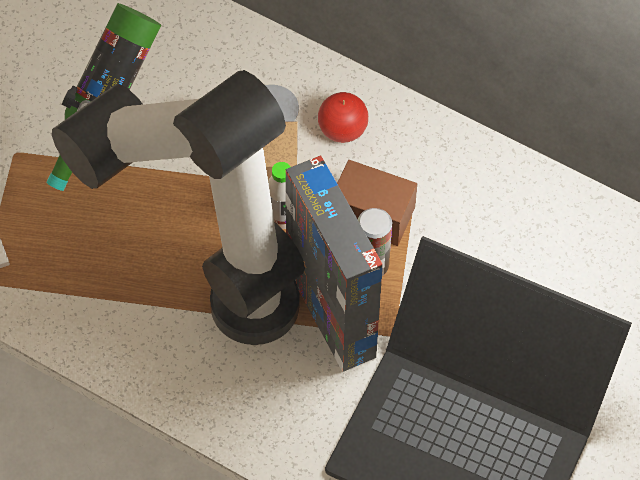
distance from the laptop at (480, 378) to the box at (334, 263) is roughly 0.3 metres
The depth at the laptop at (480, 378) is 3.2 metres.
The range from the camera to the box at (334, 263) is 3.0 metres.
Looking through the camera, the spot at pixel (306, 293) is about 3.3 metres away.
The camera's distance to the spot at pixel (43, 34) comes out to 3.6 metres.
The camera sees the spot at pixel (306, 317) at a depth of 3.3 metres.
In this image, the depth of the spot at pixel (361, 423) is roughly 3.2 metres.
